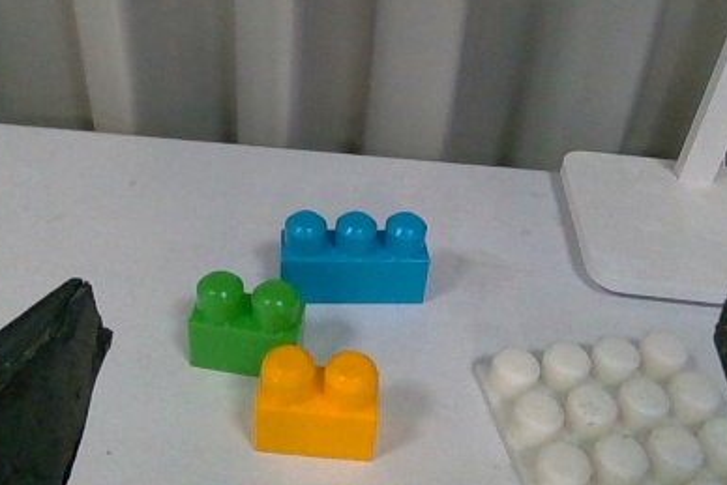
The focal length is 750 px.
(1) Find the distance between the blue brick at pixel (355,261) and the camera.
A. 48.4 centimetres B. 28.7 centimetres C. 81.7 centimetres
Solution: A.
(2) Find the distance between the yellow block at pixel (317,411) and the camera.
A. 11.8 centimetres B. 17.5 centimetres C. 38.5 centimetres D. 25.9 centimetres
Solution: C.
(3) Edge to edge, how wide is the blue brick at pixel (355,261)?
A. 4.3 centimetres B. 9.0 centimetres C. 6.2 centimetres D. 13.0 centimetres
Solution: C.
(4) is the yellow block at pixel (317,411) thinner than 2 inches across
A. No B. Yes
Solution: A.
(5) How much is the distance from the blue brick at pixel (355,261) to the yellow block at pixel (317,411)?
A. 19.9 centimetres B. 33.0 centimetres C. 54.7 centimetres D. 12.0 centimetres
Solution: D.
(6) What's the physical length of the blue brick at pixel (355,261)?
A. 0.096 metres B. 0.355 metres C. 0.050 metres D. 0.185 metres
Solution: A.
